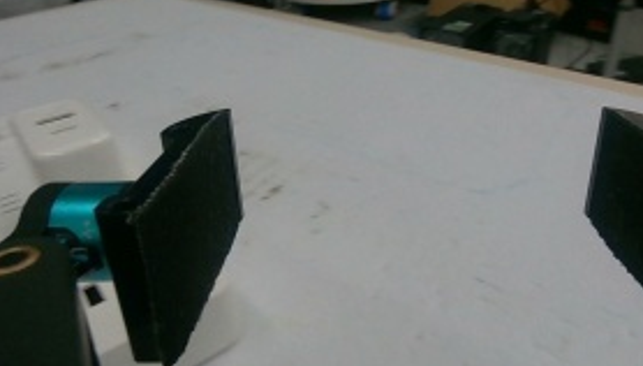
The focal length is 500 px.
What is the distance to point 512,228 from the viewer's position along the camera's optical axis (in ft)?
0.829

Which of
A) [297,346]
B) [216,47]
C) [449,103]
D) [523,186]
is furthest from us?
[216,47]

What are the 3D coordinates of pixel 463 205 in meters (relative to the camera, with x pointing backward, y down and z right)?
(-0.272, 0.012, 0.079)

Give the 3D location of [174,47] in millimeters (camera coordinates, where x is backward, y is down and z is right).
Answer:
(-508, -134, -143)

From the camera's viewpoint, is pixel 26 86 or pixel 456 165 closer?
pixel 456 165

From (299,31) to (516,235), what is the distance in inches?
14.57

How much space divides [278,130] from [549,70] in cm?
25.5

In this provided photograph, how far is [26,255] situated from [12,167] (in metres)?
0.227

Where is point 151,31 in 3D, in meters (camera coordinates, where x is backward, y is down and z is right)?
(-0.553, -0.162, -0.180)

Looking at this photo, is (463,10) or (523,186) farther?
(463,10)

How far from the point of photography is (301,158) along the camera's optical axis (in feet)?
1.052

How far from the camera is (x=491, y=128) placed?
344 mm

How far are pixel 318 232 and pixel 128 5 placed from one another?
0.519 metres

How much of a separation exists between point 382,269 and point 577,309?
8.6 centimetres

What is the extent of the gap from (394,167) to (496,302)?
0.383ft

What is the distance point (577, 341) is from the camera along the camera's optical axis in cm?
19.2

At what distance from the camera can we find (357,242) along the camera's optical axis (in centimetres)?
25.1

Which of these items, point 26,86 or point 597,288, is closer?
point 597,288

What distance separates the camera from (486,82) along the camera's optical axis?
41.1 cm

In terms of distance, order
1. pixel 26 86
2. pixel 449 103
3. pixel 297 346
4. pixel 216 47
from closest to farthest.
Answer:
1. pixel 297 346
2. pixel 449 103
3. pixel 26 86
4. pixel 216 47

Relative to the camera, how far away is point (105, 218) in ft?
0.241

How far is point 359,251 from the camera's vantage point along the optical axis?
24.5cm

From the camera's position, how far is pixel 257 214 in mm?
274
